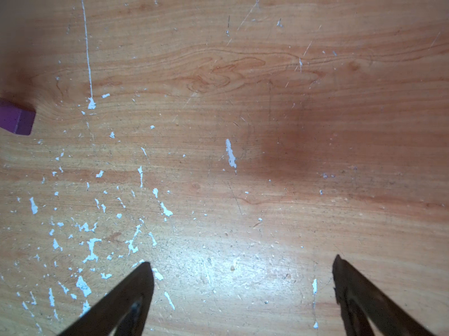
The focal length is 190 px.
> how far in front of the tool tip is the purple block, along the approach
6.4 inches
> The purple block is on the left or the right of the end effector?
left
